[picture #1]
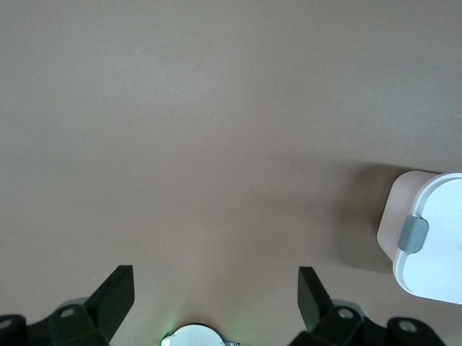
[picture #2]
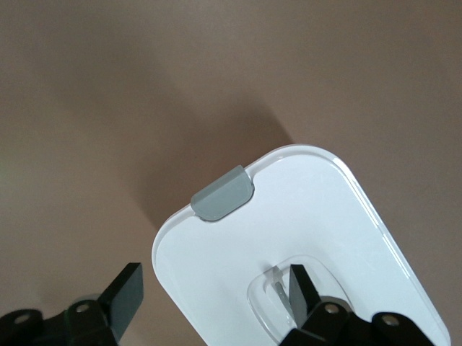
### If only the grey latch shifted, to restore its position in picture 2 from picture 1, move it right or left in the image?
Left.

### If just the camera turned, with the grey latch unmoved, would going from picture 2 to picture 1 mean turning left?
Yes.

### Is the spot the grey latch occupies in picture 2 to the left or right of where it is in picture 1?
Left.

